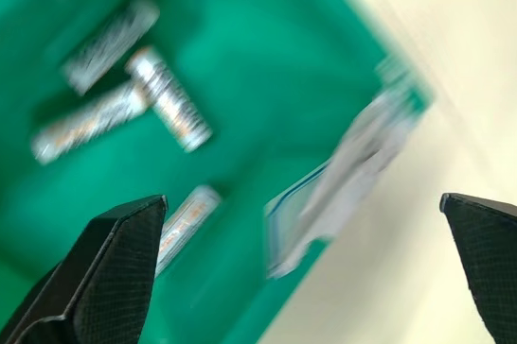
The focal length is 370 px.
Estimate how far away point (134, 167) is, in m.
0.185
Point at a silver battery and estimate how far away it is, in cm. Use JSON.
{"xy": [147, 67], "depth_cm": 18.0}
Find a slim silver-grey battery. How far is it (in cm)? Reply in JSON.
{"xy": [119, 34], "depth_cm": 16.9}
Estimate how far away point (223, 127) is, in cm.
20.1
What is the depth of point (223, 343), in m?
0.128
